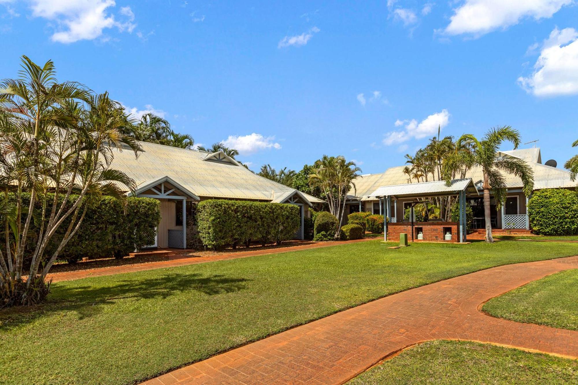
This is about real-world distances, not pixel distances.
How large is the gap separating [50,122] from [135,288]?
3.96 m

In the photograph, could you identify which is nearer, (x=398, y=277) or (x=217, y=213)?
(x=398, y=277)

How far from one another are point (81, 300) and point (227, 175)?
1833 cm

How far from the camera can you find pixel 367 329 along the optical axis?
546 cm

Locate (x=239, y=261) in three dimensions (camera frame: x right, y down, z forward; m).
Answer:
(-1.79, 2.49, 12.98)

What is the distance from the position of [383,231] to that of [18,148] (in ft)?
82.9

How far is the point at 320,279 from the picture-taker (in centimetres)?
923

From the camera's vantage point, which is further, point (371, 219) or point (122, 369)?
point (371, 219)

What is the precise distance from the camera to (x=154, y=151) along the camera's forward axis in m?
23.9

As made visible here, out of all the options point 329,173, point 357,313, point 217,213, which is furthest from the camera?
point 329,173

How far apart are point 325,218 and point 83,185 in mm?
16174

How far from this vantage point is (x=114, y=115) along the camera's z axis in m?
7.65

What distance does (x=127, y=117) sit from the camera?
26.0 ft

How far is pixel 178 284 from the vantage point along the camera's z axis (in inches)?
341

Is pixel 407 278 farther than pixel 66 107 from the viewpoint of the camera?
Yes

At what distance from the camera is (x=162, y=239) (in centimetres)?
1847

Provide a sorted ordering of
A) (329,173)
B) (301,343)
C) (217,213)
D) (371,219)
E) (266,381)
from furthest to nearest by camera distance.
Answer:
(371,219) → (329,173) → (217,213) → (301,343) → (266,381)

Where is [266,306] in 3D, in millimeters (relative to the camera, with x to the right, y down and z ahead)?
(-415, 2113, 6633)

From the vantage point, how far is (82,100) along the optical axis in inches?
296

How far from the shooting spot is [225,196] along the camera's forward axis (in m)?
20.8

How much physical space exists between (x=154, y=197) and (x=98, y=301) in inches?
405

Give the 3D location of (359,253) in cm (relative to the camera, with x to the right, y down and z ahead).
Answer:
(294, 251, 1484)

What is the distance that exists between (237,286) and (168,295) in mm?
1591
